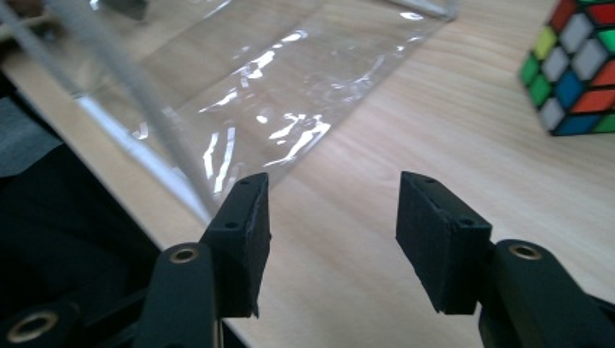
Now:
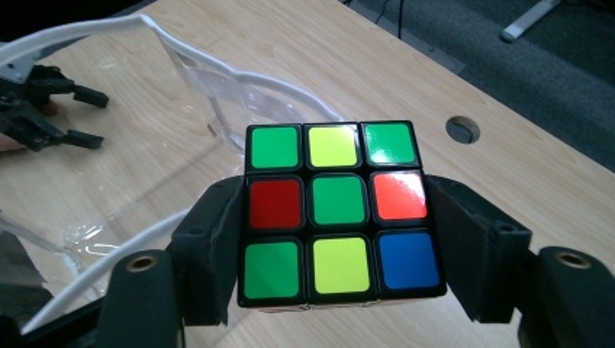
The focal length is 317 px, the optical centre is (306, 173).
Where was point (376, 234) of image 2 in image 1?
moved
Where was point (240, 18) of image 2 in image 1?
out of view
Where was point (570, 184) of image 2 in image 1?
out of view
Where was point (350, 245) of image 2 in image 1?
out of view
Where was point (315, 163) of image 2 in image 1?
out of view
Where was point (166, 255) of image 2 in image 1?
on the gripper
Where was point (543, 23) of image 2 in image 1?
out of view
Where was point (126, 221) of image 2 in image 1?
[160, 59]
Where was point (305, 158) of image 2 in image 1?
moved
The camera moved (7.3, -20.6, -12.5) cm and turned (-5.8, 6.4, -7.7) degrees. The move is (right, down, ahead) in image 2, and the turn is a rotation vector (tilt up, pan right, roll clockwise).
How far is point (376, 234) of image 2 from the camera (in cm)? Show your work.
Same point in image 1: it moved, so can't triangulate
Estimated depth ≈ 9.1 cm
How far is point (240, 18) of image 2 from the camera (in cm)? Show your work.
Same point in image 1: out of view, so can't triangulate
Estimated depth ≈ 55.0 cm
